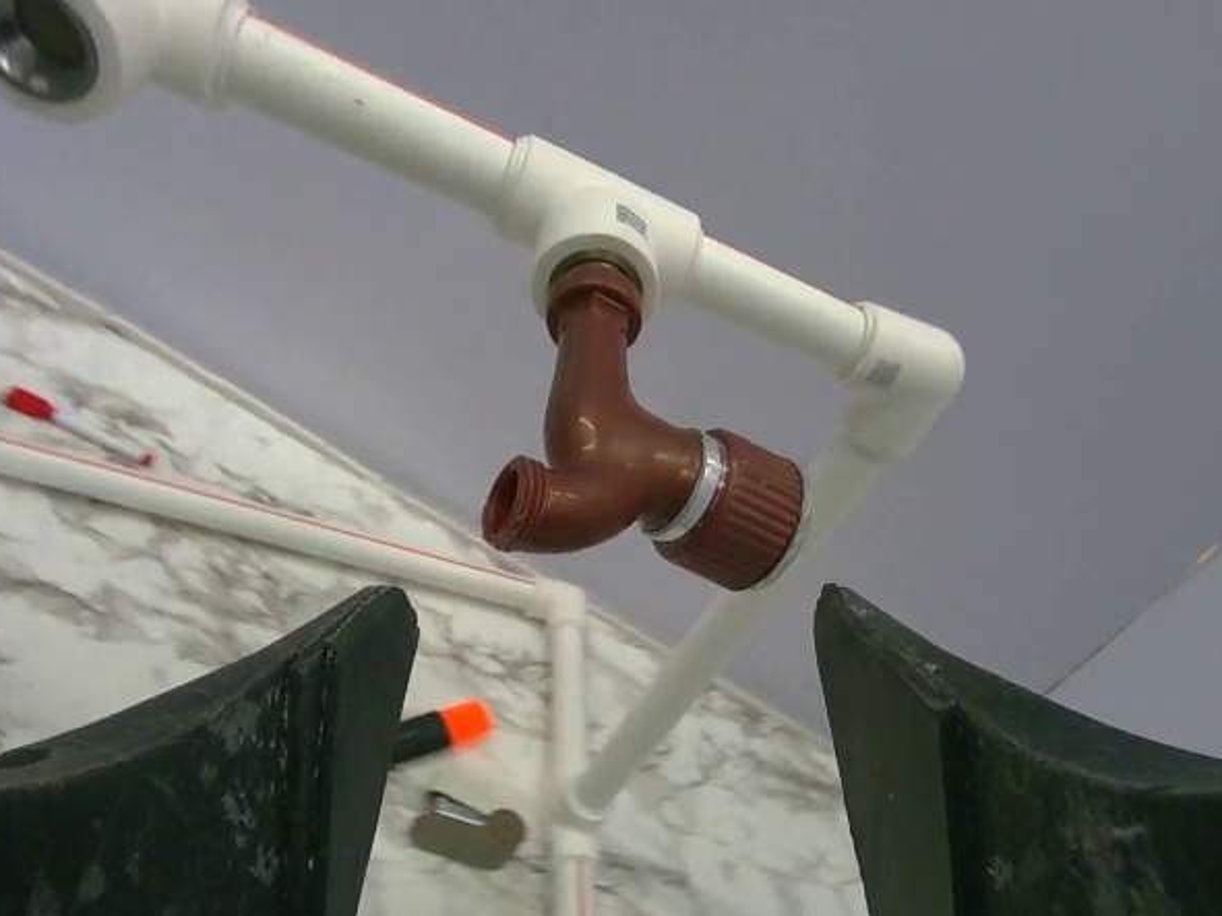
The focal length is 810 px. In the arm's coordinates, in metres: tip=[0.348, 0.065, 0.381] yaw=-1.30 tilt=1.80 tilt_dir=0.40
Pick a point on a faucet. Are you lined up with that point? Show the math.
Faucet: at (619, 472)
Spot straight below the gripper: below the image
Error right in the image ≈ 0.000 m
Error up in the image ≈ 0.044 m
Image right, in the arm's axes = (cos(yaw), sin(yaw)) = (cos(-1.30), sin(-1.30)) = (0.267, -0.964)
Image up, in the arm's axes = (-sin(yaw), cos(yaw)) = (0.964, 0.267)
Move = error right × image right + error up × image up = 0.000 × (0.267, -0.964) + 0.044 × (0.964, 0.267) = (0.042, 0.012) m
Target = tip + move = (0.348, 0.065) + (0.042, 0.012) = (0.390, 0.077) m
Distance to move = √(0.042² + 0.012²) = 0.044 m
Lined up (within 0.02 m)? 0.044 ≥ 0.02, so no
